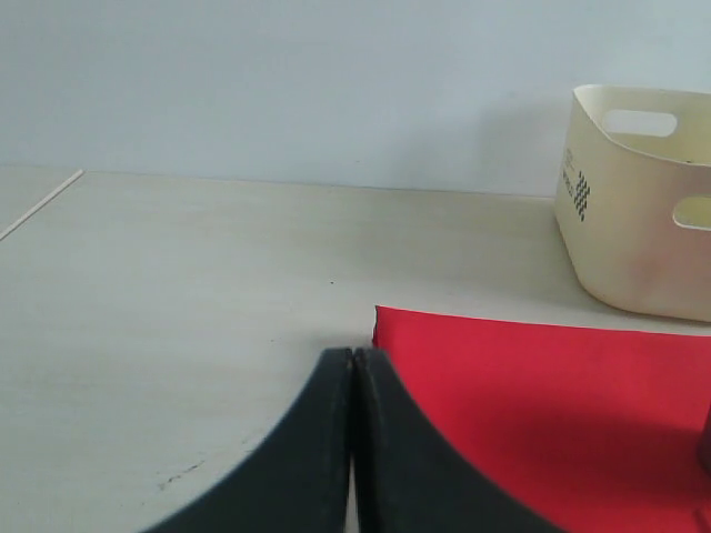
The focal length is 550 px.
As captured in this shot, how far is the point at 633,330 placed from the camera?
0.46 m

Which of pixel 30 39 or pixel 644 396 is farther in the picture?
pixel 30 39

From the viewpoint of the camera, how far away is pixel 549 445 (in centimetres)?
33.6

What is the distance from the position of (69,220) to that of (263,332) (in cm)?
29.2

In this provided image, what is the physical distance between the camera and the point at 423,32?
59.9 centimetres

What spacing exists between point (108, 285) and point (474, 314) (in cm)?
32.0

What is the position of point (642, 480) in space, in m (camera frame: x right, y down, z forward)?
(0.165, 0.136, 0.316)

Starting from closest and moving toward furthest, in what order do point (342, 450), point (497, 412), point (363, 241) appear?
point (342, 450)
point (497, 412)
point (363, 241)

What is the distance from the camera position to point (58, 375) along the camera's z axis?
39.0 cm

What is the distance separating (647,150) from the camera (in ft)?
2.01

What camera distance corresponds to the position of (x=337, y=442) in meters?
0.08

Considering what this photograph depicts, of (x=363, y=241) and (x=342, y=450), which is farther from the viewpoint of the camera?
(x=363, y=241)

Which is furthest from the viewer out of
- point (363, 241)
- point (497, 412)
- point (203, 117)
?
point (203, 117)

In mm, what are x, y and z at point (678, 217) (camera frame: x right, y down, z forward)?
(259, -20, 442)

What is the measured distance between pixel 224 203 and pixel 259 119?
0.11 m

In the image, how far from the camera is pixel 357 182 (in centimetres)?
69.0

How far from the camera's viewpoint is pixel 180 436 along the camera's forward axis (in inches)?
13.70

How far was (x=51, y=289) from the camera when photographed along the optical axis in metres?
0.48

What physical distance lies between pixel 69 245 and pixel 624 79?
0.61m

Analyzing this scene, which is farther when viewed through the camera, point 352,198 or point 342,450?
point 352,198

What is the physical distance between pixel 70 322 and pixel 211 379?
0.453 ft

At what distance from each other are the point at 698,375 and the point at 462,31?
402 millimetres

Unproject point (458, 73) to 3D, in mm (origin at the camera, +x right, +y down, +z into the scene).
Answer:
(118, -189, 618)
